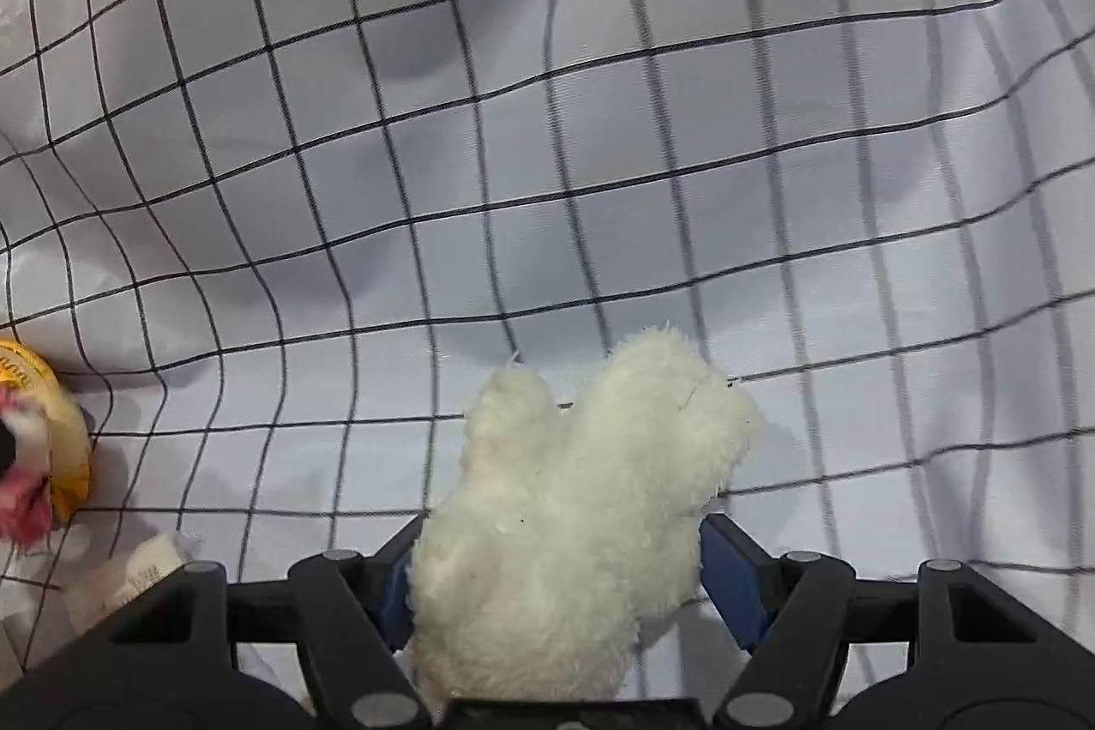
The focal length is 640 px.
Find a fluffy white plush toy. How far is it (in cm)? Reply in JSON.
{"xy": [595, 458], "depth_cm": 12.2}
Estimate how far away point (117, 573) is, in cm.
18.7
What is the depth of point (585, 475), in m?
0.120
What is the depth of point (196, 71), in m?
0.174
